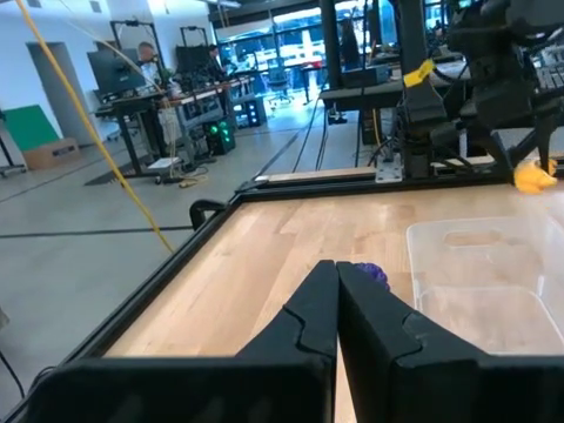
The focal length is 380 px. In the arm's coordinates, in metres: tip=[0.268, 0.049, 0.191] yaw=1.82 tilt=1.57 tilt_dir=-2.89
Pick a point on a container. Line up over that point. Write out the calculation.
Container: pixel (510, 287)
Going straight down, the gripper lands: below the image
Offset right in the image ≈ 0.180 m
Offset up in the image ≈ 0.258 m
Image right, in the arm's axes = (cos(yaw), sin(yaw)) = (cos(1.82), sin(1.82)) = (-0.247, 0.969)
Image up, in the arm's axes = (-sin(yaw), cos(yaw)) = (-0.969, -0.247)
Move = offset right * image right + offset up * image up = 0.180 * (-0.247, 0.969) + 0.258 * (-0.969, -0.247) = (-0.294, 0.111) m
New position = tip + move = (0.268, 0.049) + (-0.294, 0.111) = (-0.026, 0.160) m
Distance to move = sqrt((-0.294)^2 + 0.111^2) = 0.314 m
Already lined up (within 0.02 m)? 0.314 >= 0.02, so no
